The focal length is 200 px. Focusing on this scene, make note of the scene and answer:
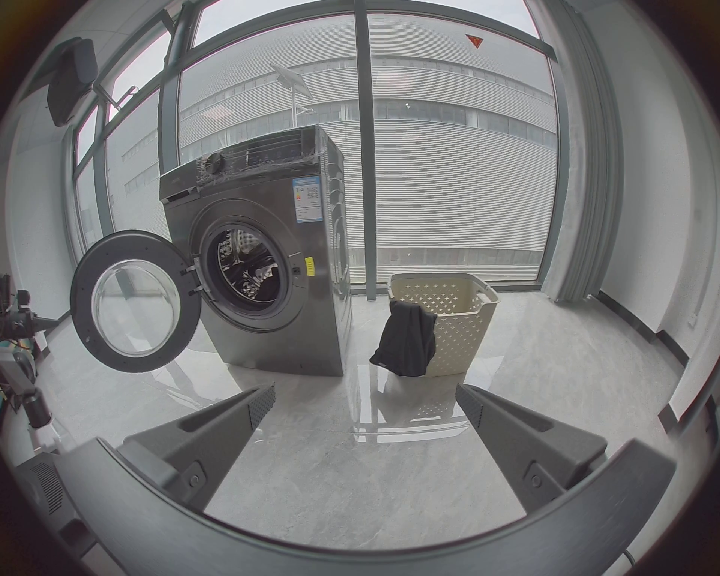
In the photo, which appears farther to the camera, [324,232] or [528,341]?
[528,341]

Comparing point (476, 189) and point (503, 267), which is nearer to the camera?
point (476, 189)

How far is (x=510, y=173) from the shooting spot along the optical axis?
1.00m

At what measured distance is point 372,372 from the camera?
30.04 inches

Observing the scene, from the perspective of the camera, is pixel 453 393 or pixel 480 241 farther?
pixel 480 241

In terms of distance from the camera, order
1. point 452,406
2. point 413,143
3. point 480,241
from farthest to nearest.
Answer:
point 480,241 → point 413,143 → point 452,406

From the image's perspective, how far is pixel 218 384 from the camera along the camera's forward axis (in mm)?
674

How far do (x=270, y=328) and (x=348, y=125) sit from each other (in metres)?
1.12

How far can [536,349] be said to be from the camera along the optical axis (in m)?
0.76

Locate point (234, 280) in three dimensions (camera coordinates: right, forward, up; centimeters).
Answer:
(-49.7, 68.8, 2.8)

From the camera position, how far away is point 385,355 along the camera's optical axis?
618 millimetres

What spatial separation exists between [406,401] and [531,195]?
1.59 meters

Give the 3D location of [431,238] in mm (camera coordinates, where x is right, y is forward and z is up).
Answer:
(477, 1250, 330)

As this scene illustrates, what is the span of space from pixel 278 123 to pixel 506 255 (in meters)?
1.84

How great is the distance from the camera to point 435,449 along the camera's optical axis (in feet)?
1.51

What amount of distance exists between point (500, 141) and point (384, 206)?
92.3 cm

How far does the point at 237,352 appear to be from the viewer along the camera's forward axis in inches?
28.33

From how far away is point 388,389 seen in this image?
2.244ft

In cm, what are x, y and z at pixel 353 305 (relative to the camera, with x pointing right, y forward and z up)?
(-4.5, 123.9, -11.7)

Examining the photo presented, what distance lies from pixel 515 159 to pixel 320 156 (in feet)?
4.58

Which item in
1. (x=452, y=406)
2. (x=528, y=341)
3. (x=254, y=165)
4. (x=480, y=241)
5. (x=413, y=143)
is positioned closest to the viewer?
(x=254, y=165)

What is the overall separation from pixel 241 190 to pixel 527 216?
67.96 inches

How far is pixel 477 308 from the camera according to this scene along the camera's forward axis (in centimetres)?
70.9
